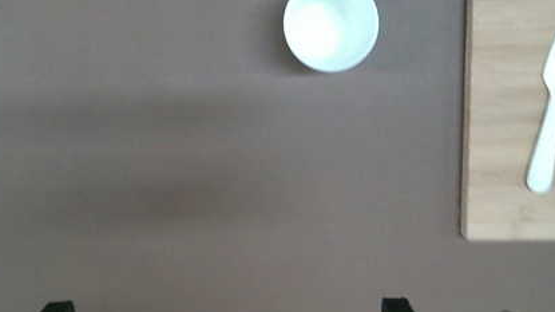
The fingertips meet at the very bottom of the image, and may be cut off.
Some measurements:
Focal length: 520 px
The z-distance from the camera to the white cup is 47 centimetres.
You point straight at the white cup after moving 8 centimetres to the right and 12 centimetres up.
